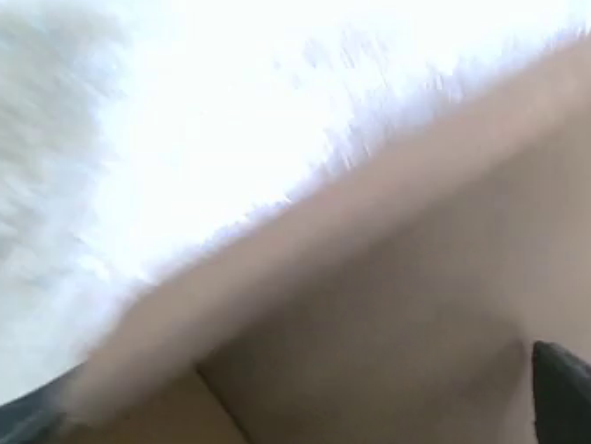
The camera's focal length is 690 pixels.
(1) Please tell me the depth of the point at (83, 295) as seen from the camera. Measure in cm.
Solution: 23.6 cm
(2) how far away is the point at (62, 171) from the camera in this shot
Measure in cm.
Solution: 23.0 cm
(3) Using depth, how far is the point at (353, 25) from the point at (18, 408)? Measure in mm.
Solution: 139 mm
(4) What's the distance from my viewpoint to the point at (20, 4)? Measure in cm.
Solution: 22.2 cm
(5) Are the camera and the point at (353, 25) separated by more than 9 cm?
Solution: Yes
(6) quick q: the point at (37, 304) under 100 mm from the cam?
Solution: No
